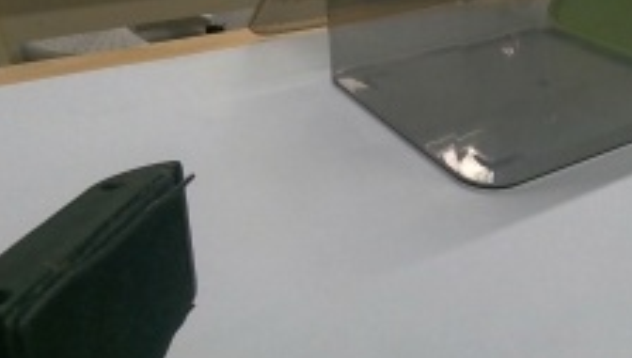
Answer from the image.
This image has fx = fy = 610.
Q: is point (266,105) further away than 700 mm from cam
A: No.
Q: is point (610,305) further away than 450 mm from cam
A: No.
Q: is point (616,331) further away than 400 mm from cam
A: No.
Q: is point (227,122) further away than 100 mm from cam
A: Yes.
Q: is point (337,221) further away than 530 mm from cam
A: No.
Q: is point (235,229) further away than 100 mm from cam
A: Yes.
